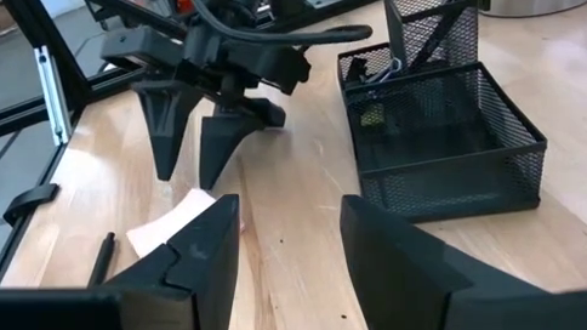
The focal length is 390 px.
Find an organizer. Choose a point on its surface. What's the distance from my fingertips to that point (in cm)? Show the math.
Where the fingertips would meet: at (290, 209), depth ≈ 10.9 cm
Organizer: at (450, 147), depth ≈ 30.2 cm
Ahead = object depth − fingertip depth = 30.2 − 10.9 = 19.3 cm
Right of the fingertips ≈ 14.3 cm
Down from the fingertips ≈ -1.4 cm
Distance = √(ahead² + right² + down²) = √(19.3² + 14.3² + (-1.4)²) = 24.1 cm
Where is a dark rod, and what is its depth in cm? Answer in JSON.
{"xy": [108, 244], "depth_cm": 33.0}
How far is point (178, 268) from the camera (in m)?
0.064
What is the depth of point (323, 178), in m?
0.321
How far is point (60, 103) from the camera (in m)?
0.551
